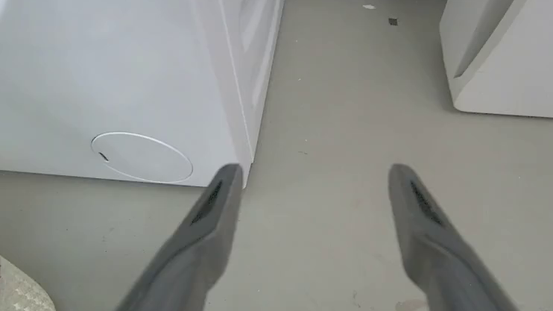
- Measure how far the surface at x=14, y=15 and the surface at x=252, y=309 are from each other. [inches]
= 14.0
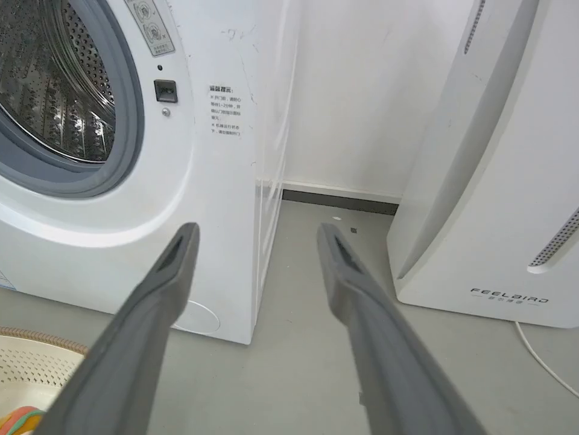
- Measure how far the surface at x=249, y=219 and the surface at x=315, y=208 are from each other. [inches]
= 25.2
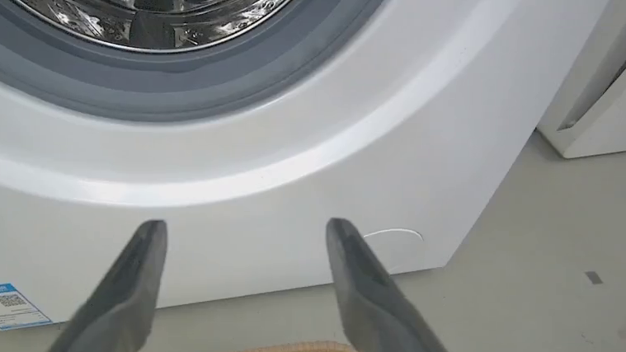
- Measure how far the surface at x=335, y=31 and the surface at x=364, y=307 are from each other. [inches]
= 9.9
